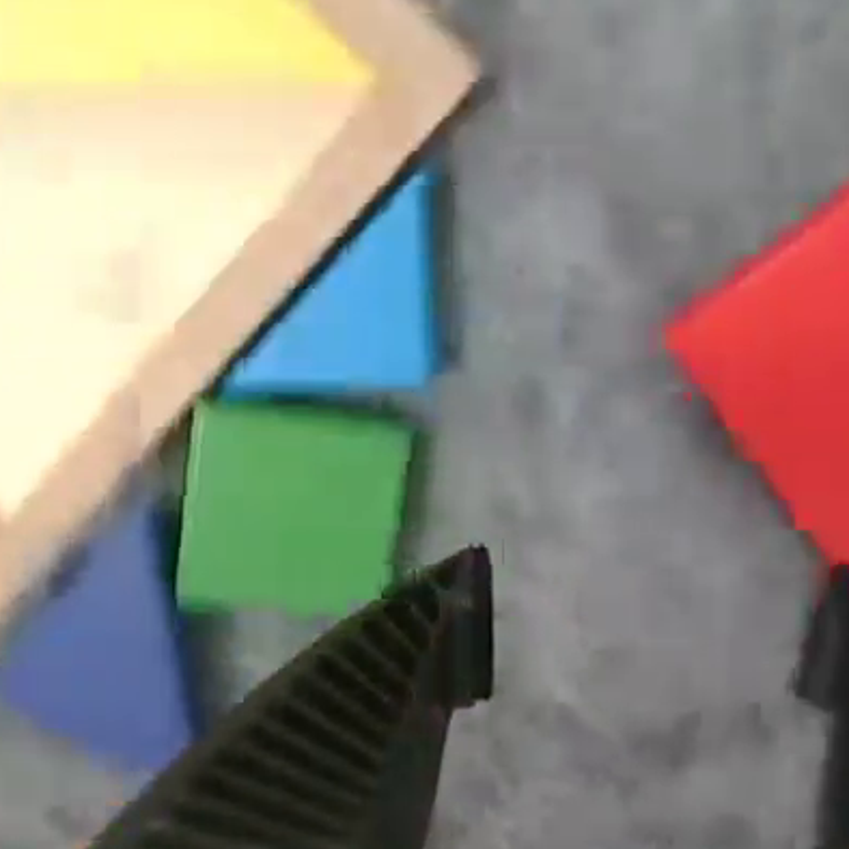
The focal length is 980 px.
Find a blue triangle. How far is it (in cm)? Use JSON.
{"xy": [354, 335], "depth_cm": 15.6}
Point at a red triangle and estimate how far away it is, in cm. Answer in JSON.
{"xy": [819, 352], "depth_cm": 16.6}
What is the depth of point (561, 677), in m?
0.186
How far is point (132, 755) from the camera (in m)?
0.174
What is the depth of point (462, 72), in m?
0.144
